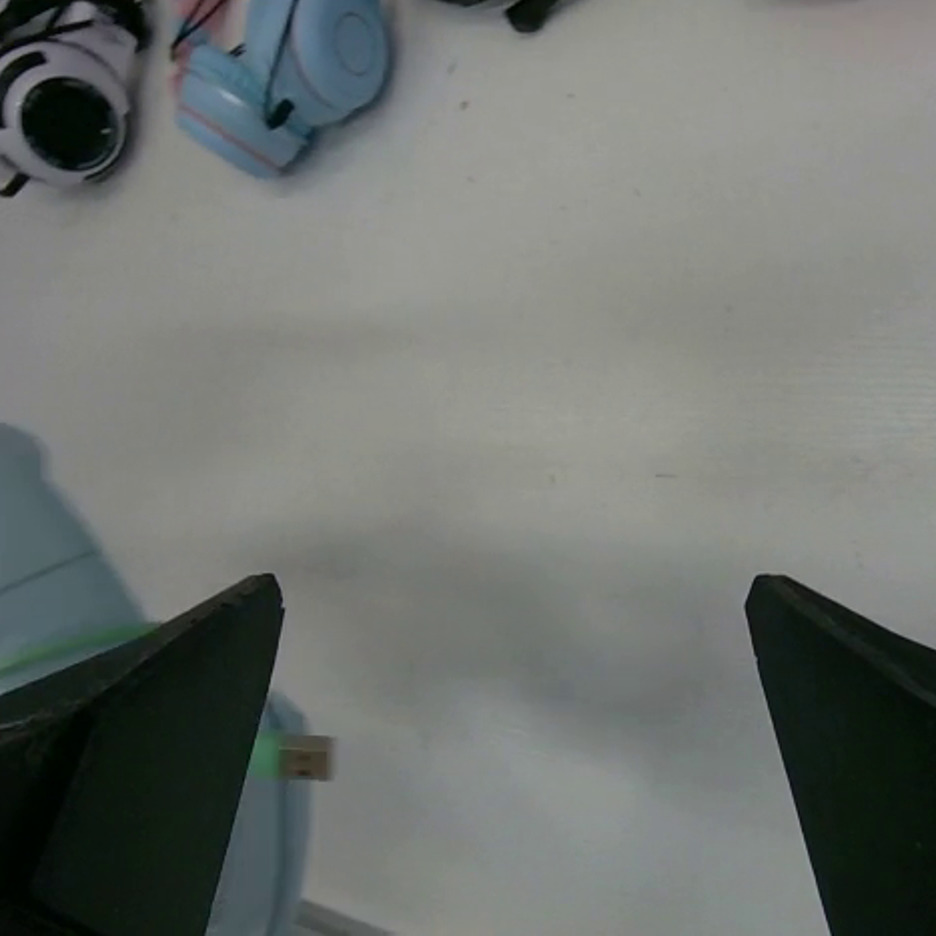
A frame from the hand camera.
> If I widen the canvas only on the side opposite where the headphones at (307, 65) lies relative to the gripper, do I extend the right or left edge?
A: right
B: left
A
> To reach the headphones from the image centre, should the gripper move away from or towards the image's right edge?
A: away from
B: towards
A
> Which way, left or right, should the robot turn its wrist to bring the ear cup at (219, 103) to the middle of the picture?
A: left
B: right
A
